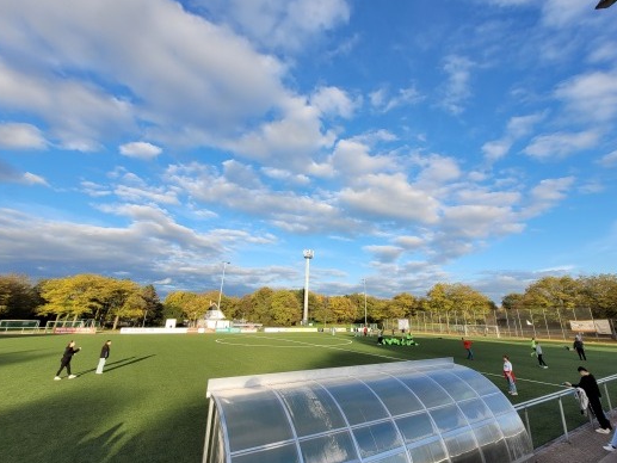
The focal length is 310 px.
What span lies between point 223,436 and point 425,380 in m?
4.73

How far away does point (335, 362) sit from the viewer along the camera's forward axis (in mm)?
24795

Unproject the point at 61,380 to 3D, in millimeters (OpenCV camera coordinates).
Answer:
(-13305, 8081, 17783)

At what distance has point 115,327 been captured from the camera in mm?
82954

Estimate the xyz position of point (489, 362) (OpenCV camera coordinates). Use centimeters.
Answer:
(1552, 1116, 2570)

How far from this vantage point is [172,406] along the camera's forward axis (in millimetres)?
13377

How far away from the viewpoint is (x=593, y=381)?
9524mm

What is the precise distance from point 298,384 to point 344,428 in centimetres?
122

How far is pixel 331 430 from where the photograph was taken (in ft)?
16.7

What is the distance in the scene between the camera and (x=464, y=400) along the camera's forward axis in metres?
6.84

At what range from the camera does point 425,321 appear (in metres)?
77.8

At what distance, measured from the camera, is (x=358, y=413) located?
18.2 feet

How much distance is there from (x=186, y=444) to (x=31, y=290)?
93248mm

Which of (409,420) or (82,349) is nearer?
(409,420)

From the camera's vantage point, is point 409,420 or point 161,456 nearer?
point 409,420

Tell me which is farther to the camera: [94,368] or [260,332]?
[260,332]

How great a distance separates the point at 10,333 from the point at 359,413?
74518mm

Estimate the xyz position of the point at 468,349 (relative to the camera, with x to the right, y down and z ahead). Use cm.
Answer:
(1371, 1005, 2581)

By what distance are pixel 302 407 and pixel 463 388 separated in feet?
13.9

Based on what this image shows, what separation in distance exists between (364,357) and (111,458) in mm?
22176

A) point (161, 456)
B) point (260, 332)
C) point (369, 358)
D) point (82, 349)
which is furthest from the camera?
point (260, 332)

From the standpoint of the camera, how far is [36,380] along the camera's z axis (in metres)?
17.5

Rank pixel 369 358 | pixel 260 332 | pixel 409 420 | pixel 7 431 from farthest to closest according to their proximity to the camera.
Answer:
pixel 260 332
pixel 369 358
pixel 7 431
pixel 409 420
